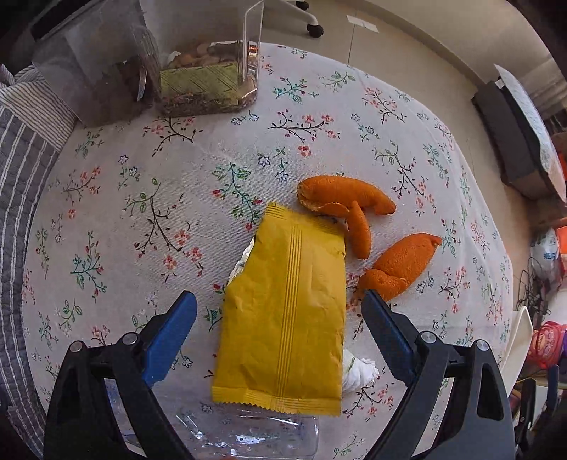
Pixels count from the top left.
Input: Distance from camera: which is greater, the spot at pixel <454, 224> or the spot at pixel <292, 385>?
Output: The spot at pixel <454, 224>
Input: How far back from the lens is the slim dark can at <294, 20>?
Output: I can't see the slim dark can here.
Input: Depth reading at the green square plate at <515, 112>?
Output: The camera can't see the green square plate from here.
